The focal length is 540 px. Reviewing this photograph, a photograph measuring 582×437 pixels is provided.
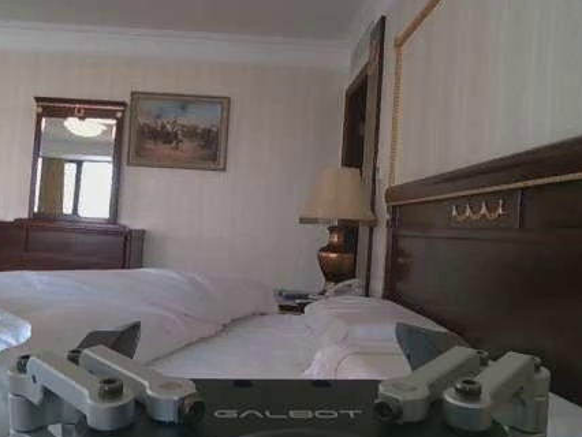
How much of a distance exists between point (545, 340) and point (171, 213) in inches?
129.07

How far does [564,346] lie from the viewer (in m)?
1.17

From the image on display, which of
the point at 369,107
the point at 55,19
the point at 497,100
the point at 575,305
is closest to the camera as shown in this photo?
the point at 575,305

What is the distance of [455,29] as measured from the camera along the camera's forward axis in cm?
200.7

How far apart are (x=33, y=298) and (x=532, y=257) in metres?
1.16

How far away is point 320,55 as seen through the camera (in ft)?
13.93

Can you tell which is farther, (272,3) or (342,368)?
(272,3)

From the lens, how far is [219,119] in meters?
4.17

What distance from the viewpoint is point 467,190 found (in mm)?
1659

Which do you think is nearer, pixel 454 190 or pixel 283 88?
pixel 454 190

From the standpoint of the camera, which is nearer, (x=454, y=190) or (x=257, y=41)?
(x=454, y=190)

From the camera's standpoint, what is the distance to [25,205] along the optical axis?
4.03 meters

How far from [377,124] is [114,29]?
7.525 ft

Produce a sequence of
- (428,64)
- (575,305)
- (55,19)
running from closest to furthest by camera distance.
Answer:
(575,305), (428,64), (55,19)

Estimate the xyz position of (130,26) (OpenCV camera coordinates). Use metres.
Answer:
(-1.238, -1.484, 4.008)

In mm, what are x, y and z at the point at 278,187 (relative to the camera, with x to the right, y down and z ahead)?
(-108, -242, 4205)

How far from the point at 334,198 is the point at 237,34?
6.289 ft

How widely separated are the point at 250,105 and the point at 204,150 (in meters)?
0.51

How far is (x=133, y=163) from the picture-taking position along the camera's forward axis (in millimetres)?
4109

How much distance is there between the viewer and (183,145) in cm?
414.5

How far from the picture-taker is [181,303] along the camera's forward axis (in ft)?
5.19

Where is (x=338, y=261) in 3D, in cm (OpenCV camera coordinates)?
(24.7, 23.0, 291.2)

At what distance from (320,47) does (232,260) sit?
181.7 cm
